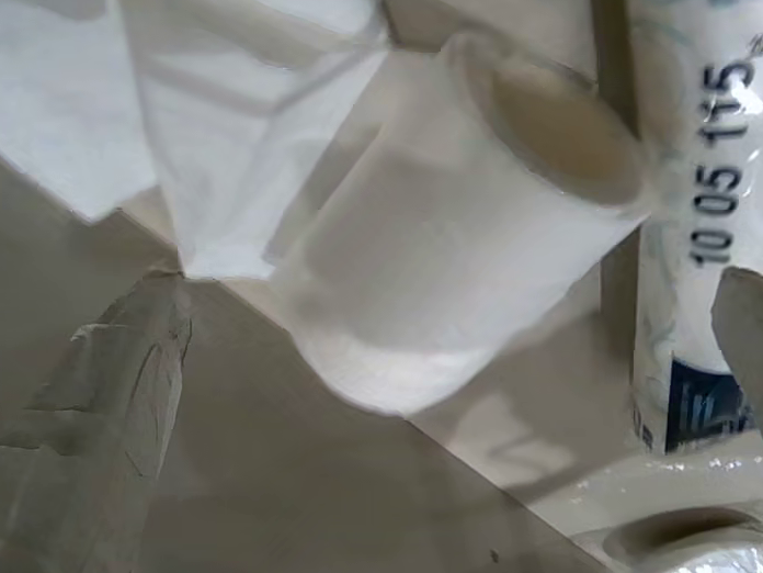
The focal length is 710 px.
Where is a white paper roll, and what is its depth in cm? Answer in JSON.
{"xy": [488, 199], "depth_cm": 16.2}
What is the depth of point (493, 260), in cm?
17.4
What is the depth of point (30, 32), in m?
0.16
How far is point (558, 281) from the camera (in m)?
0.19
